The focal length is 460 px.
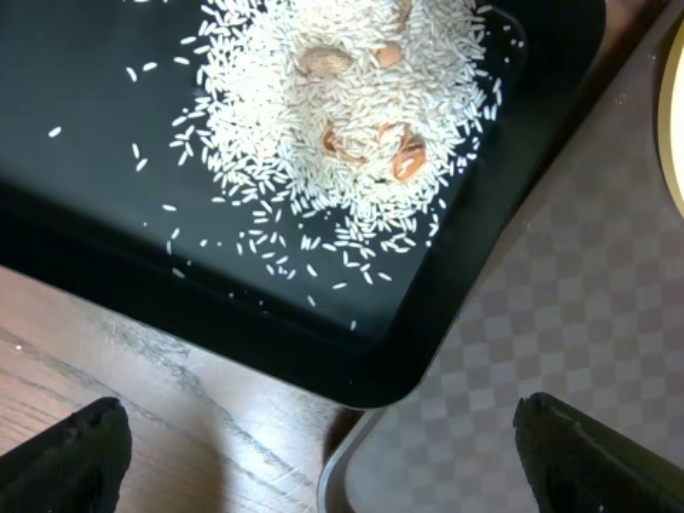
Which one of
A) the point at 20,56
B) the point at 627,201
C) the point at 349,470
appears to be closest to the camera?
the point at 20,56

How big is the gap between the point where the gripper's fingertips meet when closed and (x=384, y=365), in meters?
0.12

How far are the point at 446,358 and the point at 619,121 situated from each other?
13.4 cm

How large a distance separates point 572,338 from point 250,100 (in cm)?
19.1

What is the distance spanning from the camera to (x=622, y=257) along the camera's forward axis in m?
0.23

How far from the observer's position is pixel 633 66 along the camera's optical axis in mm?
207

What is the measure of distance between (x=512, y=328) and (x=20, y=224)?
23.5 cm

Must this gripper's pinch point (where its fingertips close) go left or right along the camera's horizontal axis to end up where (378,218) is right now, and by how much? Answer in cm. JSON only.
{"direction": "right", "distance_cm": 2.2}

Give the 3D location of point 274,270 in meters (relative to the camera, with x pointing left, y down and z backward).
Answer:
(0.032, 0.006, -0.216)

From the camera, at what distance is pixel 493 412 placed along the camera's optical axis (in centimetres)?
24.0

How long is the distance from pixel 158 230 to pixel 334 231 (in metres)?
0.08

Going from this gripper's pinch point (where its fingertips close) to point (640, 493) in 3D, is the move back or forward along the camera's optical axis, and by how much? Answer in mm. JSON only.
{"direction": "back", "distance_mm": 34}

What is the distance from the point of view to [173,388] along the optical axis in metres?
0.23

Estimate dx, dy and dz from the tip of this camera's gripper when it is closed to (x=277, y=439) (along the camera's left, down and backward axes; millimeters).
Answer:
(29, 62, -146)

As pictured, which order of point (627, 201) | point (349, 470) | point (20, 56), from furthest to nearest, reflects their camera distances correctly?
point (349, 470) > point (627, 201) > point (20, 56)

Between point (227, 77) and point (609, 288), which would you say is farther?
point (609, 288)

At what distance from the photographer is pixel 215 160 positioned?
7.98 inches

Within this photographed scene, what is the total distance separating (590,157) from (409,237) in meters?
0.09

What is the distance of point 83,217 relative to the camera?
204mm

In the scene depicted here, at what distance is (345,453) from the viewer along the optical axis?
0.23 meters

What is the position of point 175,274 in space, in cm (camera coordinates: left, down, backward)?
(7.8, 0.8, -21.2)

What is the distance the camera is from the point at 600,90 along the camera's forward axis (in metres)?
0.21

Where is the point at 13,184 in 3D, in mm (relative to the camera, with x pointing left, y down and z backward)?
(147, -32, -199)

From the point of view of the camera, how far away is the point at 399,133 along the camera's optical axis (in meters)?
0.20

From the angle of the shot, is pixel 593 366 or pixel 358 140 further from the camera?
pixel 593 366

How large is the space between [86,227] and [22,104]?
0.06 metres
